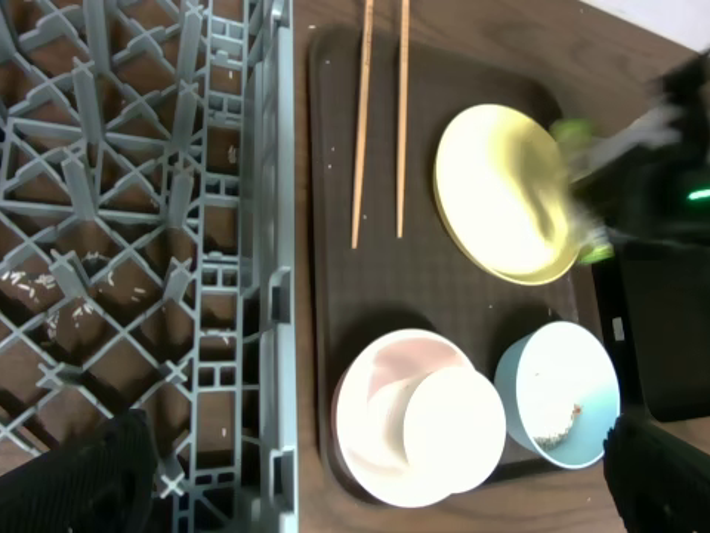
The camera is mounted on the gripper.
(1) Compared with the thin wooden chopstick at [367, 30], is the light blue bowl at [561, 350] further right or left in the photo? Return JSON.
Solution: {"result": "right"}
(2) With respect to the yellow plate at [502, 197], is the thin wooden chopstick at [367, 30] on the right or the left as seen in the photo? Return JSON.
Solution: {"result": "left"}
(3) To put the thin wooden chopstick at [367, 30] at the light blue bowl at [561, 350], which way in the frame must it move? Answer with up or down. Return JSON.
Solution: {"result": "down"}
